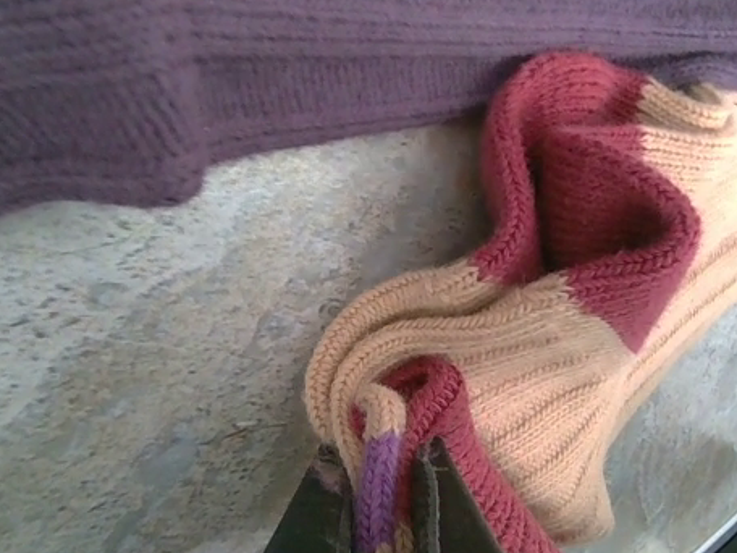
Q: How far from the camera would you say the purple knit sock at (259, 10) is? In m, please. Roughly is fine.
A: It's 0.06 m away.
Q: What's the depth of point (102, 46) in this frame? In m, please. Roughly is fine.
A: Estimated at 0.05 m.
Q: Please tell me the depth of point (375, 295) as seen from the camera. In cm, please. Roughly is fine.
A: Depth: 9 cm.
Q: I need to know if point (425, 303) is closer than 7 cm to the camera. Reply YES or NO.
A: NO
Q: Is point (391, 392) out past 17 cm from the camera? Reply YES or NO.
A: NO
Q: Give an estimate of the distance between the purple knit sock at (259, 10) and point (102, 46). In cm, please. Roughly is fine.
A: Roughly 2 cm in a straight line.
